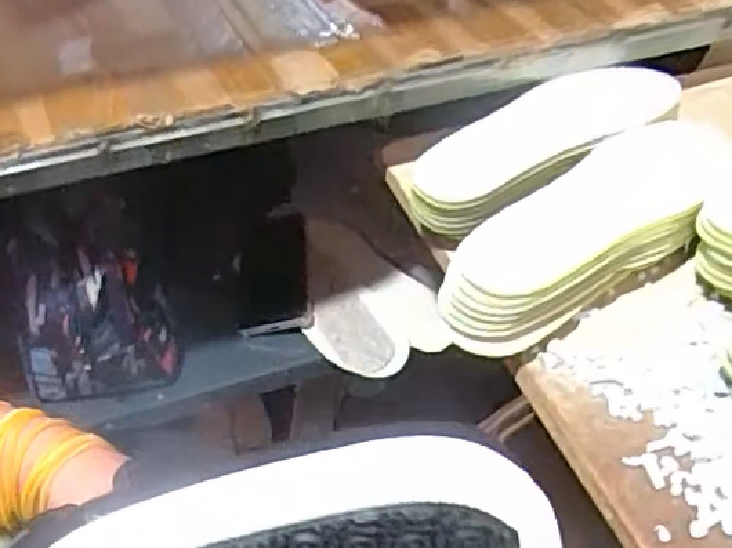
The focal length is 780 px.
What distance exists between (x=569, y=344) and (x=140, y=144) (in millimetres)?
334

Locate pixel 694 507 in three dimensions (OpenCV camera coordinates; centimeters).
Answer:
(18.1, 13.2, 43.7)

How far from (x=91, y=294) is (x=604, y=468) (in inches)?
17.21

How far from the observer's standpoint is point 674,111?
650mm

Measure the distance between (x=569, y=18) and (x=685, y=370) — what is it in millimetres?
324

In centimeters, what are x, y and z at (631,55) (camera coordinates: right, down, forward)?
(21.3, -17.1, 70.0)

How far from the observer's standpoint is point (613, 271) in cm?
53.7

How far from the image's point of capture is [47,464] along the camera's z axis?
0.300m

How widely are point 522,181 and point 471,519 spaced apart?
0.426m

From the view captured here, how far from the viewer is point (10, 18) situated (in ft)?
2.408

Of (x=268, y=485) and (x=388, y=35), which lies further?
(x=388, y=35)

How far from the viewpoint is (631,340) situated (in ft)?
1.760

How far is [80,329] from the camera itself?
66.0 cm

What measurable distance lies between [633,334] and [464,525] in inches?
15.56

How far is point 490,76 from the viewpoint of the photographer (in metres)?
0.662

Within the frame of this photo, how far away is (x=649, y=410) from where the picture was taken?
488 millimetres

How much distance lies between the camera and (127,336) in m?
0.695

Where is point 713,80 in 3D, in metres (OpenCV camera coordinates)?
(0.309, -0.167, 0.778)

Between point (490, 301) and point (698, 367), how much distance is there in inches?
5.40
